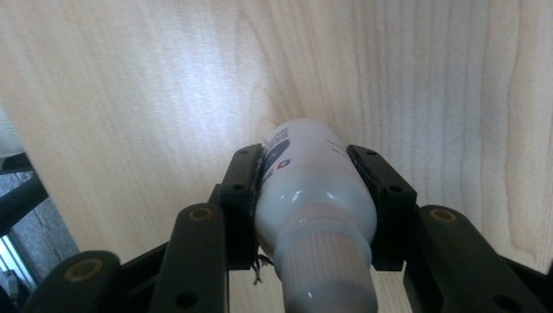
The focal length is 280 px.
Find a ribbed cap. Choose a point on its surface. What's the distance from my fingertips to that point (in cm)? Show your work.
Where the fingertips would meet: pixel (298, 172), depth: about 11.2 cm
Ribbed cap: pixel (325, 275), depth: about 5.6 cm
Forward = object depth - fingertip depth = 5.6 - 11.2 = -5.6 cm
Right of the fingertips: about 0.1 cm
Down from the fingertips: about 1.7 cm
Total distance = sqrt(forward^2 + right^2 + down^2) = sqrt((-5.6)^2 + 0.1^2 + 1.7^2) = 5.9 cm
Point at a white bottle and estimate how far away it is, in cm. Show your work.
Position in the image: (316, 213)
Opposite edges: (256, 215), (374, 215)
Size in the image = 374 - 256 = 118 px
Physical size: about 3.1 cm
Distance from the camera = focal length * physical size / size in the image = 280 * 3.1 / 118 = 7.4 cm
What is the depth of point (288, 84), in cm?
13.0
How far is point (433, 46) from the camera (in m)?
0.123
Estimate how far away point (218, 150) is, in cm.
14.2
